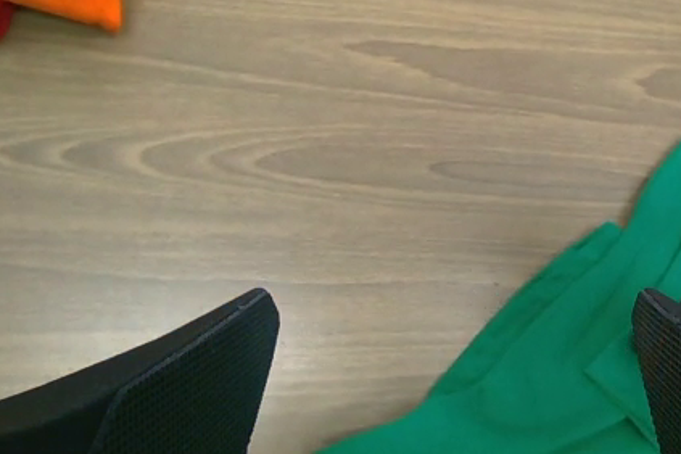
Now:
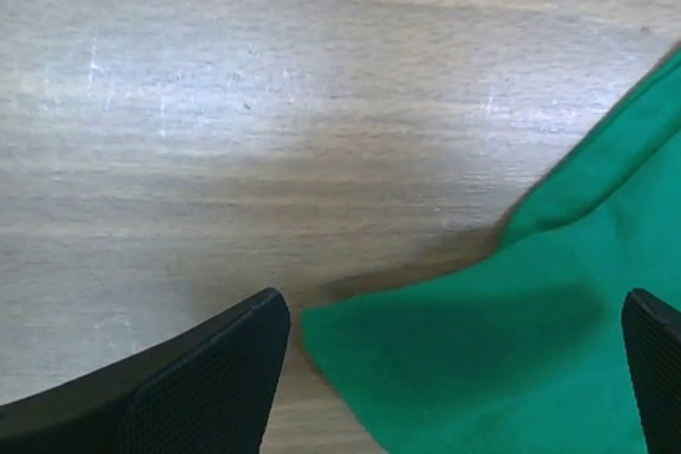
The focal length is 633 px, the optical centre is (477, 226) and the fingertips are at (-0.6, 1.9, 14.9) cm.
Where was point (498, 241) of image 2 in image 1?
[423, 406]
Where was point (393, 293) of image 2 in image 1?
[362, 437]
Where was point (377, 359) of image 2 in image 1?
out of view
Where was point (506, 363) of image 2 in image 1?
out of view
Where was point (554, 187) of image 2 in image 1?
[453, 372]
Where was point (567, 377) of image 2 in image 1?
out of view
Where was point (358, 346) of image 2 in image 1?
out of view
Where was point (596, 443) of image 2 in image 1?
out of view
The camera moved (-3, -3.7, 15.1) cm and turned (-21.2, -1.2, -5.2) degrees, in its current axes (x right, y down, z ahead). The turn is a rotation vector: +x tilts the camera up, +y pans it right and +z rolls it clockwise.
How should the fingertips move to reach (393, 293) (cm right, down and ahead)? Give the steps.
Match in image 1: (362, 437)
Lens distortion: small
Without the rotation = (362, 437) rotated by (21.2, 1.2, 5.2) degrees = (374, 185)
Shift in y = 185 - 293 = -108 px
Pixels from centre = 185 - 226 = -41 px
Depth = (focal length × move down - pixels from centre × move ahead) / shift = (633 × (-3.7) - (-41) × 15.1) / (-108) = (-2342.1 - (-619.1)) / (-108) = -1723 / (-108) = 16.0 cm
Right of the camera = (x - centre x) × depth / focal length = (393 - 477) × 16.0 / 633 = -2.1 cm
Down from the camera = (y - centre y) × depth / focal length = (293 - 226) × 16.0 / 633 = 1.7 cm
Offset = (right, down, depth) - fingertips = (-2.1, 1.7, 16.0) - (-0.6, 1.9, 14.9) = (-1.5, -0.2, 1.1) cm
Would closing now pinch that exact spot? maybe
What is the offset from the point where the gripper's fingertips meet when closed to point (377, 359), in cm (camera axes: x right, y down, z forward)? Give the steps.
Match in image 1: out of view, so can't triangulate
Depth by eye ≈ 17.0 cm
Right of the camera = (x - centre x) × depth / focal length = (377 - 477) × 17.0 / 633 = -2.7 cm
Down from the camera = (y - centre y) × depth / focal length = (359 - 226) × 17.0 / 633 = 3.6 cm
Offset = (right, down, depth) - fingertips = (-2.7, 3.6, 17.0) - (-0.6, 1.9, 14.9) = (-2.1, 1.7, 2.1) cm
Would closing now pinch that exact spot? no
